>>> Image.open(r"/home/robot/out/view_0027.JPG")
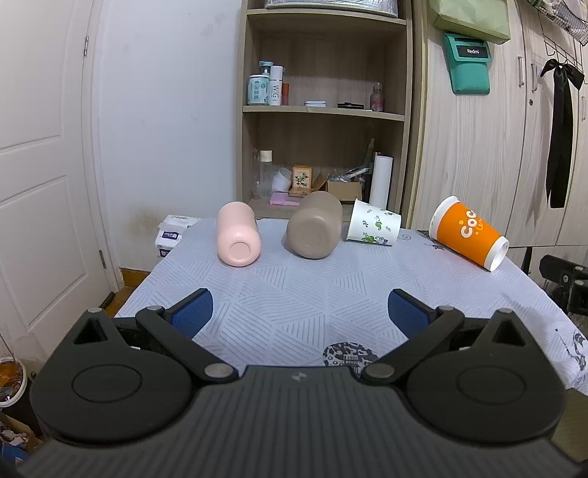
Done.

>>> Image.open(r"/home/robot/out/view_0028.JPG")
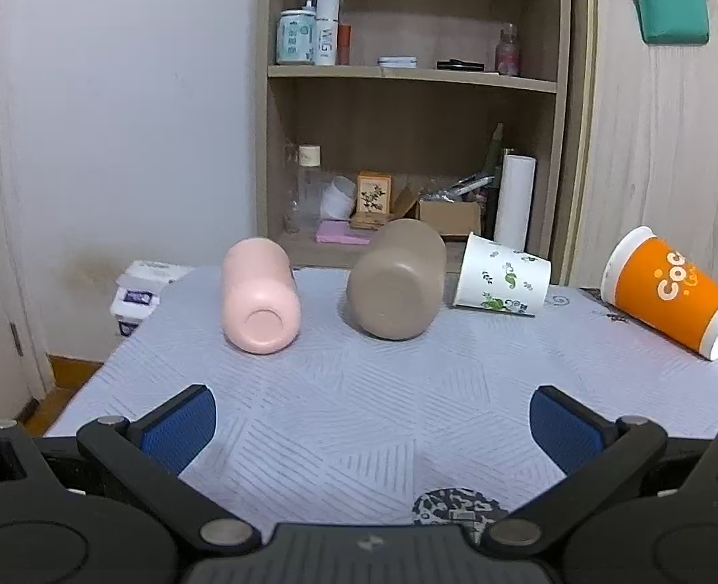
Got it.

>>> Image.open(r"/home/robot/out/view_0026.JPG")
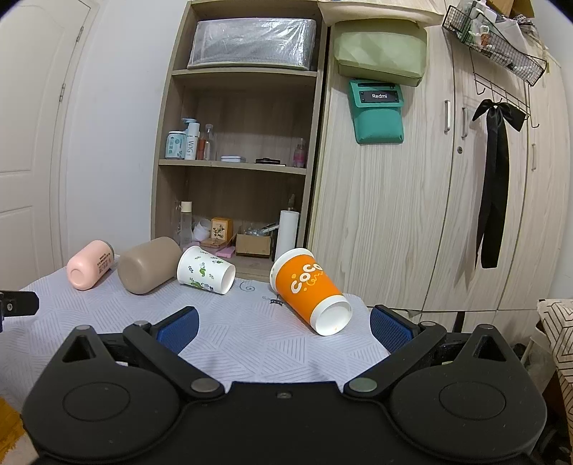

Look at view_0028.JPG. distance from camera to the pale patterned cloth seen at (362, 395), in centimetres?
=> 32.3
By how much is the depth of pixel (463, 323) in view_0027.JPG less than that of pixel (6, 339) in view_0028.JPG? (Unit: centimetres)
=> 110.7
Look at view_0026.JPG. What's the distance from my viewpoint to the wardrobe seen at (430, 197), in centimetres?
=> 65.9
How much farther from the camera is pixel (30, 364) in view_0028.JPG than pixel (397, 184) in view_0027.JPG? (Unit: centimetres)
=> 50.1
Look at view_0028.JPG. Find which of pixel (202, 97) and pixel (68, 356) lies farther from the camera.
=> pixel (68, 356)
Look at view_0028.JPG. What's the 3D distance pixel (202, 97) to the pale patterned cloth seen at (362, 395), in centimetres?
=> 98.0
